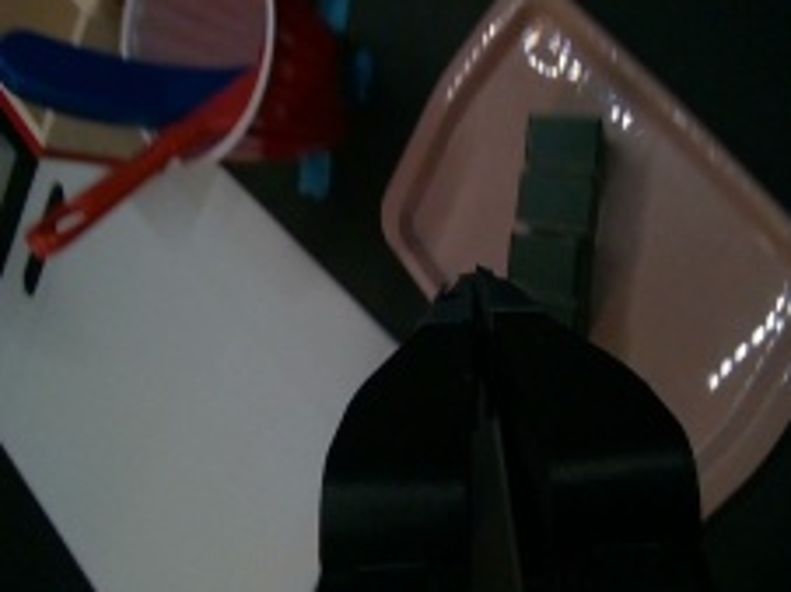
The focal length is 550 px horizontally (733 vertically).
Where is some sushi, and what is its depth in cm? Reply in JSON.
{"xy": [561, 190], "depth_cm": 25.6}
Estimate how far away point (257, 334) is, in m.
0.352
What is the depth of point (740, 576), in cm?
25.5
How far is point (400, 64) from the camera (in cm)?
31.6
